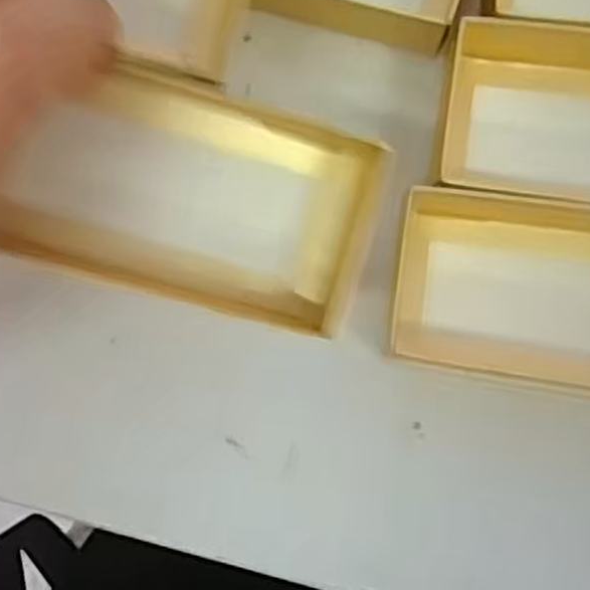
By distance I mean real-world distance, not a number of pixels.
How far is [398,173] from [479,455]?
0.336ft

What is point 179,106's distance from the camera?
226mm

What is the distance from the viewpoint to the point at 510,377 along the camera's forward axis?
288mm

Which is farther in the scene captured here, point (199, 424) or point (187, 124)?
point (199, 424)

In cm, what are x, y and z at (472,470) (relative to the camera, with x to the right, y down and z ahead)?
(6.0, 6.0, 28.4)

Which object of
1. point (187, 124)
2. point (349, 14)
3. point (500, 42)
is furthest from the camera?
point (500, 42)

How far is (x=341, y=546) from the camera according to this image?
0.28m

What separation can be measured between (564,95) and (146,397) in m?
0.18

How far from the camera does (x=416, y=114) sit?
0.968 feet

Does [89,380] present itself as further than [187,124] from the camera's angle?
Yes

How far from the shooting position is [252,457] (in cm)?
28.5

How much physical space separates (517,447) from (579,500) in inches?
1.04

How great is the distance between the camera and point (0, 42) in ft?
0.47

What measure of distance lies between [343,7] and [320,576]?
0.630ft

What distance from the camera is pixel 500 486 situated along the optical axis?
0.28 metres

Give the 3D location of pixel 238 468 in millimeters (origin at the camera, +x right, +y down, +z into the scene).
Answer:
(-20, 62, 285)

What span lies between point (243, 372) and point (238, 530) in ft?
0.18

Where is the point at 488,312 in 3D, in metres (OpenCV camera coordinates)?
(0.067, 0.006, 0.290)

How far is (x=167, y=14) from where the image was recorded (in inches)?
8.99

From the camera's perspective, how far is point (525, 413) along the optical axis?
288mm

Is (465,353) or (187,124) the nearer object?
(187,124)

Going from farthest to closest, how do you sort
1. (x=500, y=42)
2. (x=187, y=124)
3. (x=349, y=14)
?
(x=500, y=42) → (x=349, y=14) → (x=187, y=124)

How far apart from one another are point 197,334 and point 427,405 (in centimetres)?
8.4
